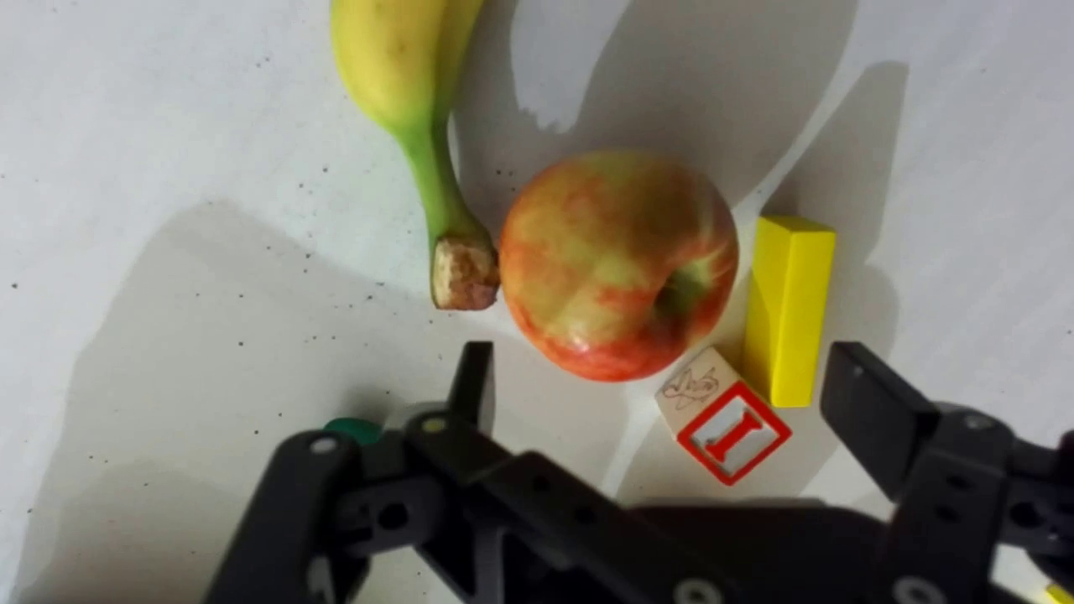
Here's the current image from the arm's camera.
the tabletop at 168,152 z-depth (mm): 198
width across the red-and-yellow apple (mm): 67
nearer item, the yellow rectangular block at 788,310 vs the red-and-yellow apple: red-and-yellow apple
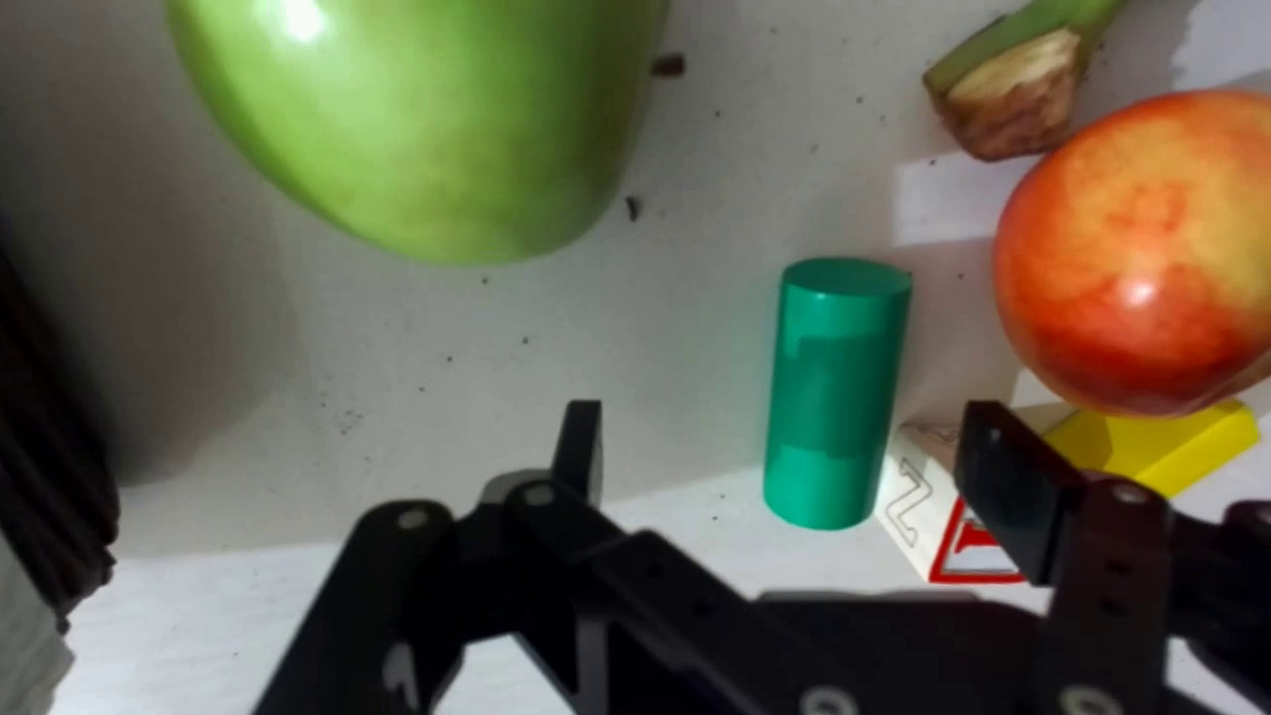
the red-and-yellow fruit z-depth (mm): 130
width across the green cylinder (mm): 28
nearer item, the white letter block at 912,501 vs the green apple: green apple
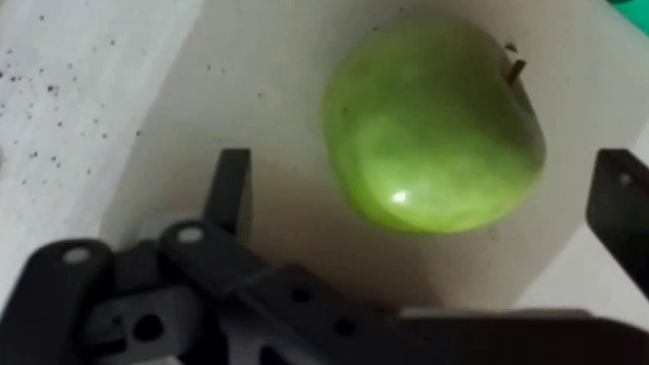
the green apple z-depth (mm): 190
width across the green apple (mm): 69
